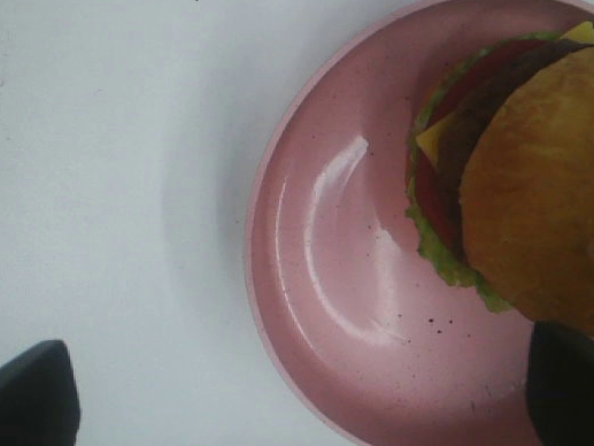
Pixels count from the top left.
Please tell me the depth of the surface at <113, 50> as seen from the camera. (Unit: millimetres) No need to be exact. Just the number.
Answer:
238
How distant is the surface at <318, 133> from the surface at <113, 50>? (Unit: millimetres) No need to be exact. Just the number.
Answer:
93
Which is nearer to the camera, would you say: the surface at <355, 436> or the surface at <45, 381>?
Answer:
surface at <45, 381>
What distance is the surface at <162, 62> from the camera at? (Unit: millimetres) No need to be exact. Just the number.
Answer:
242
How far is the surface at <318, 133> from me, looking through this camera? (Unit: millimetres) No need to be exact. Just the number.
Answer:
257
